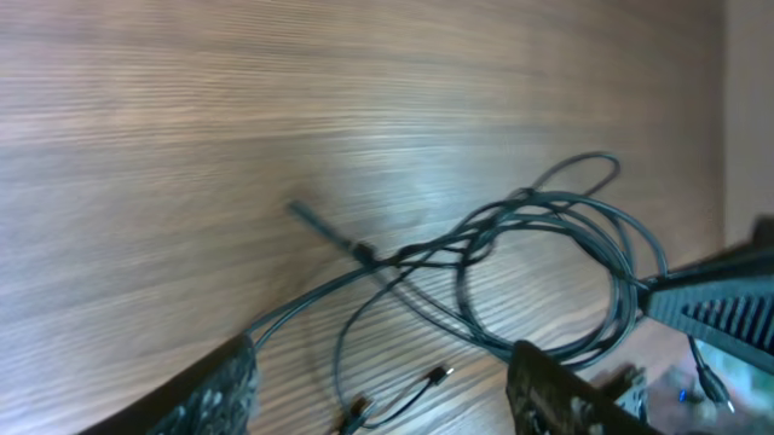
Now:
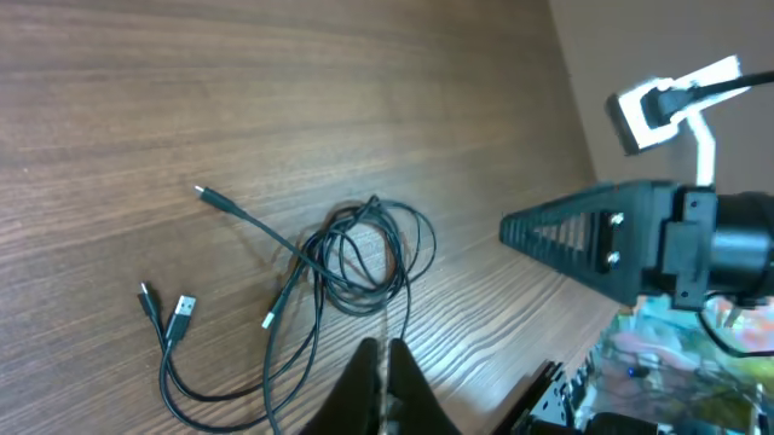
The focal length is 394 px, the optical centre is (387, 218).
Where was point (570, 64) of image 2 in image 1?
[729, 43]
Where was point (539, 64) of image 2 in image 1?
[695, 37]
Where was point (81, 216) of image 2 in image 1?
[237, 112]
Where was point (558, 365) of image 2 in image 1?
[639, 370]
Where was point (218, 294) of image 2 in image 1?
[343, 218]
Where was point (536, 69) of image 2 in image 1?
[690, 42]
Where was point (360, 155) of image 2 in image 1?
[496, 103]
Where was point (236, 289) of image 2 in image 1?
[360, 217]
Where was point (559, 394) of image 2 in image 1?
[637, 399]
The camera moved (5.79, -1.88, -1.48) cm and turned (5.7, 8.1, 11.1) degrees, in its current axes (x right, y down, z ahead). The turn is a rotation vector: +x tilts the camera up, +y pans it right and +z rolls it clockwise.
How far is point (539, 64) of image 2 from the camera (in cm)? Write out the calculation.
In image 1: (695, 37)
Lens distortion: small
Corrected for the turn = (695, 37) rotated by (-5.7, -8.1, -11.1) degrees = (573, 52)
Shift in x = 573 - 539 = 34 px
Pixels from centre = 573 - 387 = 186 px
Depth = (focal length * move right - pixels from centre * move ahead) / shift = (394 * 5.79 - 186 * (-1.48)) / 34 = (2281.26 - (-275.28)) / 34 = 2556.54 / 34 = 75.2 cm
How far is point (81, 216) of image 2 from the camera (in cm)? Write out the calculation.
In image 1: (237, 112)
Lens distortion: small
Corrected for the turn = (237, 112) rotated by (-5.7, -8.1, -11.1) degrees = (158, 185)
Shift in x = 158 - 81 = 77 px
Pixels from centre = 158 - 387 = -229 px
Depth = (focal length * move right - pixels from centre * move ahead) / shift = (394 * 5.79 - (-229) * (-1.48)) / 77 = (2281.26 - 338.92) / 77 = 1942.34 / 77 = 25.2 cm
